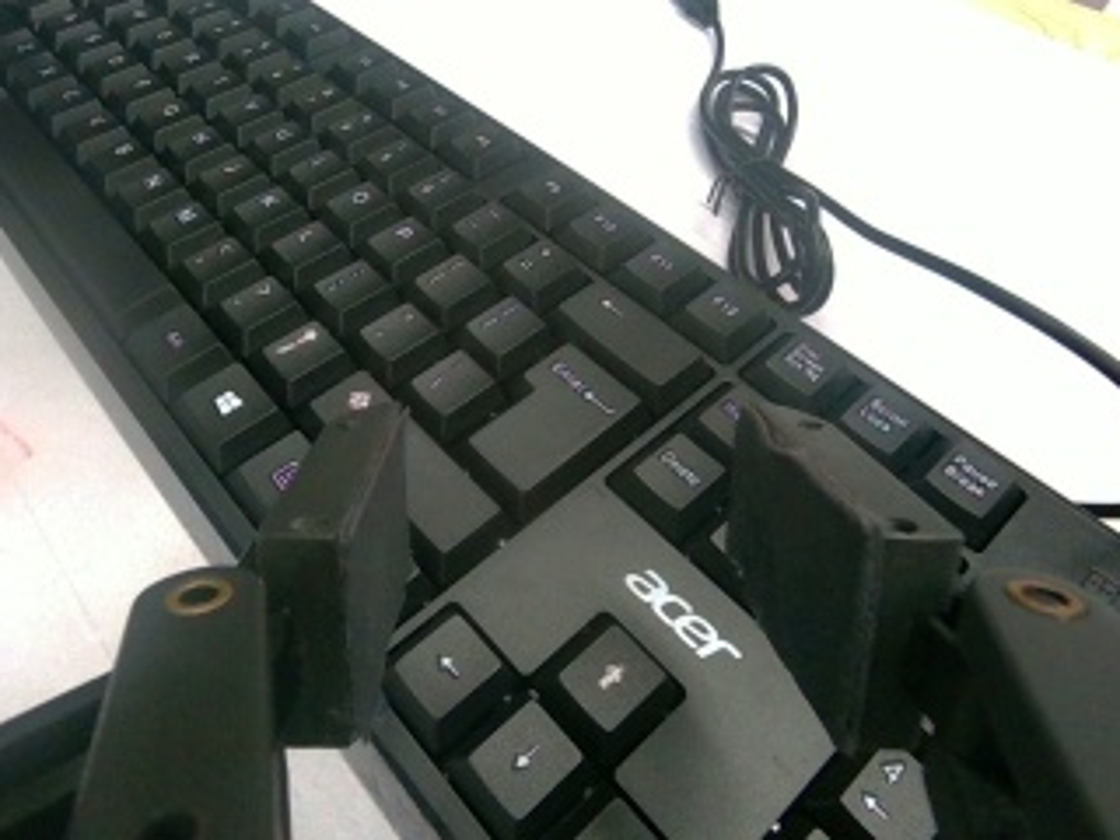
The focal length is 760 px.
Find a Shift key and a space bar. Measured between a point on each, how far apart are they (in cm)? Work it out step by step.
Shift key: at (547, 442), depth ~ 15.0 cm
Space bar: at (113, 274), depth ~ 18.3 cm
Difference across the image ~ 11.0 cm
Depth difference = 18.3 - 15.0 = 3.3 cm
Distance = sqrt(difference across the image**2 + depth difference**2) = sqrt(11.0**2 + 3.3**2) = 11.5 cm
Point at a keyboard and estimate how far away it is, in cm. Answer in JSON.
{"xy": [309, 250], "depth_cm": 18.4}
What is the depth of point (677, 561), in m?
0.140
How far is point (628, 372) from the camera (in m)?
0.162
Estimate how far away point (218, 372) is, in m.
0.166
